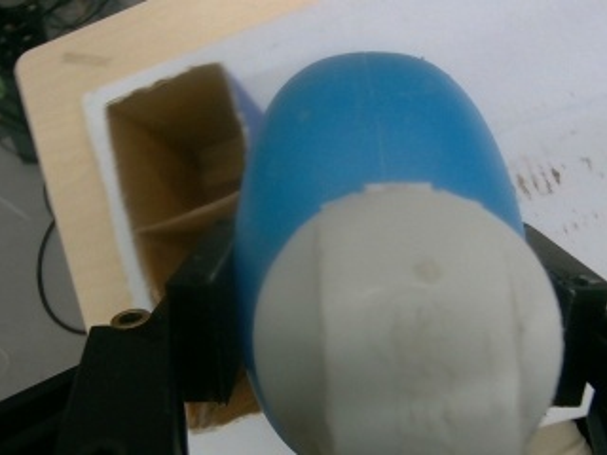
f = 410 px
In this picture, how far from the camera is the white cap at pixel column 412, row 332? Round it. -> ~5 cm
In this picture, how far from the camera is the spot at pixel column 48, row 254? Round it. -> ~127 cm
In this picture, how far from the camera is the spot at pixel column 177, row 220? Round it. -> ~31 cm
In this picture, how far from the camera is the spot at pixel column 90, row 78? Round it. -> ~52 cm
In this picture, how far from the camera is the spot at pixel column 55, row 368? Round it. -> ~127 cm
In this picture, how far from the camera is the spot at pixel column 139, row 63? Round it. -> ~50 cm
